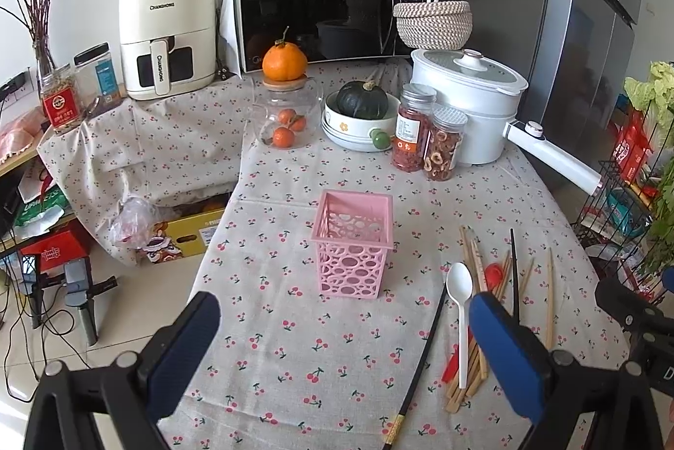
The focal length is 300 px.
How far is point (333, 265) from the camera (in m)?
0.30
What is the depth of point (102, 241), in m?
0.62
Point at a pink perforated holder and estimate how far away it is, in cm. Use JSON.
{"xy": [352, 227], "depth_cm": 35.0}
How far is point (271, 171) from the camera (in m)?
0.51
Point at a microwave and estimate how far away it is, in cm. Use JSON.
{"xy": [336, 3], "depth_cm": 54.1}
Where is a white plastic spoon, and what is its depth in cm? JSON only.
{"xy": [458, 281], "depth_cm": 35.3}
